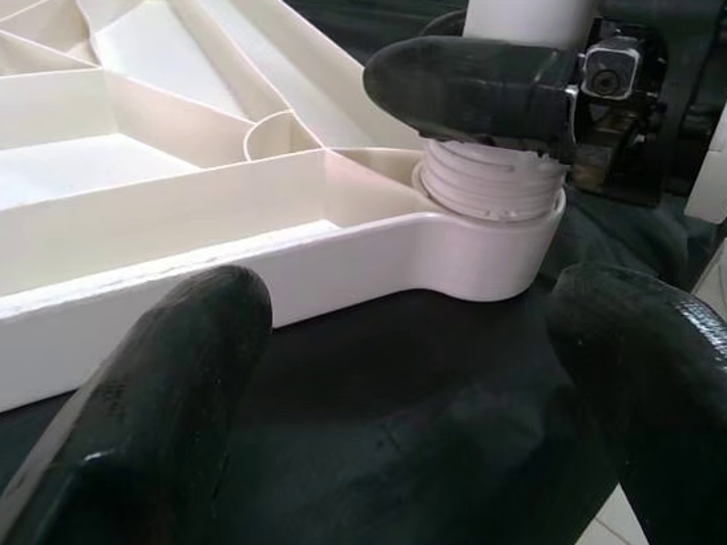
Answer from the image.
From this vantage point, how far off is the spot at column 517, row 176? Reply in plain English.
The spot at column 517, row 176 has a depth from the camera of 0.143 meters.

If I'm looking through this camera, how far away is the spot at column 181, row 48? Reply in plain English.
The z-distance from the camera to the spot at column 181, row 48 is 0.280 meters.

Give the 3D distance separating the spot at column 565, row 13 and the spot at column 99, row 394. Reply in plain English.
The distance of the spot at column 565, row 13 from the spot at column 99, row 394 is about 0.123 meters.

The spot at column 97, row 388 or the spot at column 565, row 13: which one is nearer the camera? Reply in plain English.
Between the spot at column 97, row 388 and the spot at column 565, row 13, the lens is nearest to the spot at column 97, row 388.

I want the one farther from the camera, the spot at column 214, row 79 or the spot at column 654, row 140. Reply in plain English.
Ranking the spot at column 214, row 79 and the spot at column 654, row 140 by depth, the farther comes out as the spot at column 214, row 79.

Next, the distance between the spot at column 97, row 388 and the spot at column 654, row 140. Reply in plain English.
The spot at column 654, row 140 lies at a distance from the spot at column 97, row 388 of about 0.119 meters.

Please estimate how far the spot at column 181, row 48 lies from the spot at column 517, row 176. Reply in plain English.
distance from the spot at column 181, row 48 to the spot at column 517, row 176 is roughly 0.214 meters

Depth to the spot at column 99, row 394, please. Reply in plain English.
The spot at column 99, row 394 is at a depth of 0.061 meters.

